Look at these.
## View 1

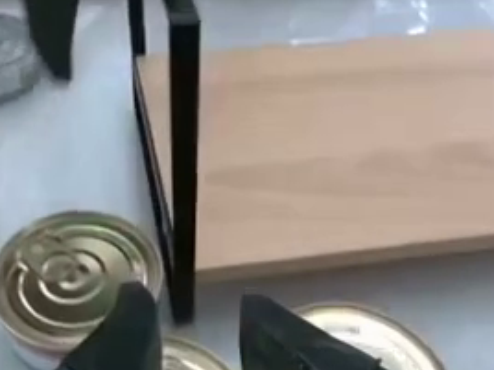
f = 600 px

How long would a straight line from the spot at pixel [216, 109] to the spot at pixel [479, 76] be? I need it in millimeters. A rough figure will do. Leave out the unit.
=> 187
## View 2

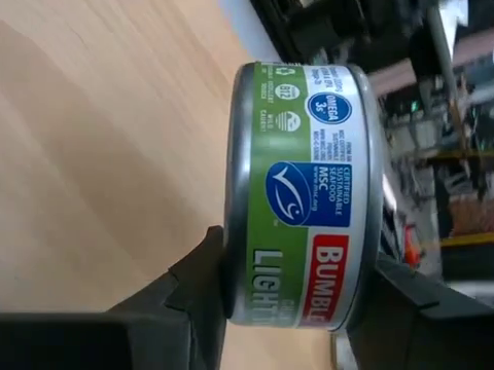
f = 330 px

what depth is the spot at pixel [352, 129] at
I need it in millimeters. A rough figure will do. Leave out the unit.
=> 74
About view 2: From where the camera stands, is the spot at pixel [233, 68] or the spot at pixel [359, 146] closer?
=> spot at pixel [359, 146]
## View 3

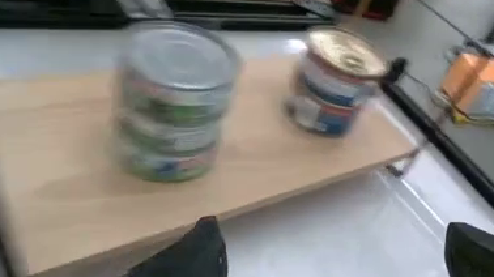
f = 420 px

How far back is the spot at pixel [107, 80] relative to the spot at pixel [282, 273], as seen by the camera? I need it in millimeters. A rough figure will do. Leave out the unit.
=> 75
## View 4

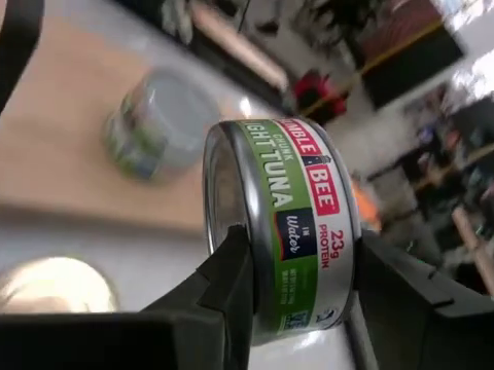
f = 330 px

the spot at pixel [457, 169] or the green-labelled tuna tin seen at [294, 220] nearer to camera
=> green-labelled tuna tin seen at [294, 220]
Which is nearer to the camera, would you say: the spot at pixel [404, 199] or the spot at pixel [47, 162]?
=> spot at pixel [47, 162]
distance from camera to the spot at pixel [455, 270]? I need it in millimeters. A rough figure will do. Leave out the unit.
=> 2555
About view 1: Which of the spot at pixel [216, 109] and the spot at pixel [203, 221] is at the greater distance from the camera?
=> spot at pixel [216, 109]
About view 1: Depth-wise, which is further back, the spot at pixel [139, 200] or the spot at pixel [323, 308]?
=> spot at pixel [139, 200]
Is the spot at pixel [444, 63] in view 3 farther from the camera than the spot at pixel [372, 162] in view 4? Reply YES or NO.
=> NO.
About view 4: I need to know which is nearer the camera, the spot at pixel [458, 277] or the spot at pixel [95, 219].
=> spot at pixel [95, 219]
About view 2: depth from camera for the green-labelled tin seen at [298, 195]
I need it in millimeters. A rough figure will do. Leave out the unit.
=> 71
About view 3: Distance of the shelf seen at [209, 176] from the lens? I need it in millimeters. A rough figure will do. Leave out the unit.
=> 370
